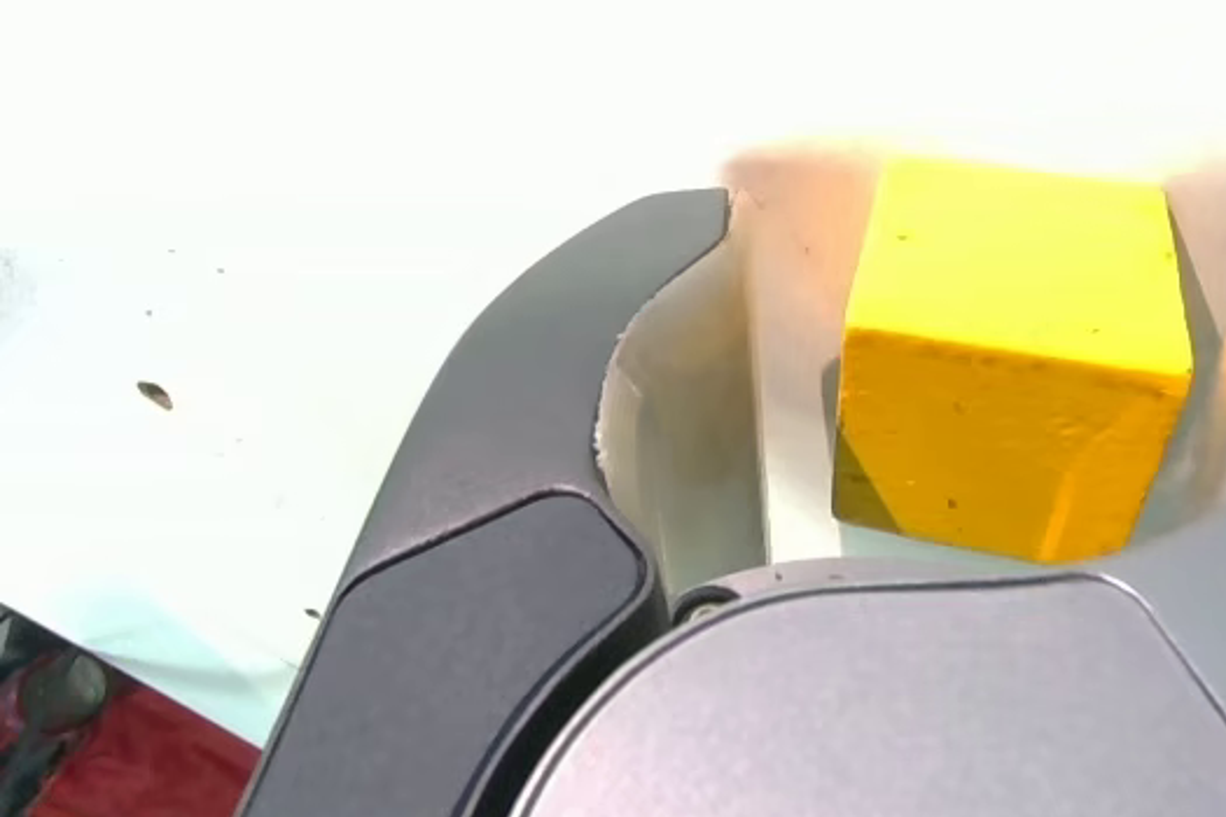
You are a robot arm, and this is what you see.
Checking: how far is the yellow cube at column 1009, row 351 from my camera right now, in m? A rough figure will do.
0.10 m
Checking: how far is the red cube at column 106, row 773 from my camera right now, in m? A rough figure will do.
1.30 m
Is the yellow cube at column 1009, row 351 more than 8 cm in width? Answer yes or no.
no
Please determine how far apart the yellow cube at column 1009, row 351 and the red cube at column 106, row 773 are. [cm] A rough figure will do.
167 cm
